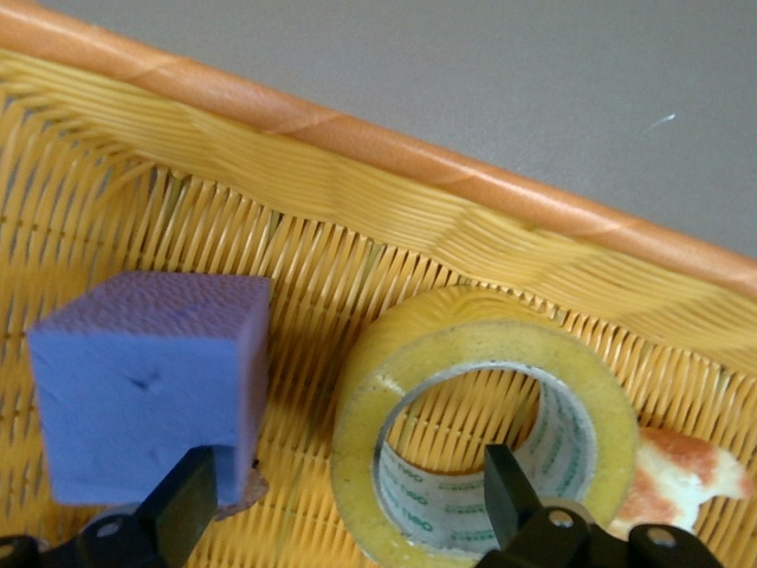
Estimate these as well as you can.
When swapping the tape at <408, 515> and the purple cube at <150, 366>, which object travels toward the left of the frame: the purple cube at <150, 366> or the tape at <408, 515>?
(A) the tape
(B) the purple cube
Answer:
A
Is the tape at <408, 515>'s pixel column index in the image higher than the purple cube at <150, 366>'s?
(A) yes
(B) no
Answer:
A
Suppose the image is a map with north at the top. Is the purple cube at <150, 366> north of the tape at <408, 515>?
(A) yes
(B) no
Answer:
A
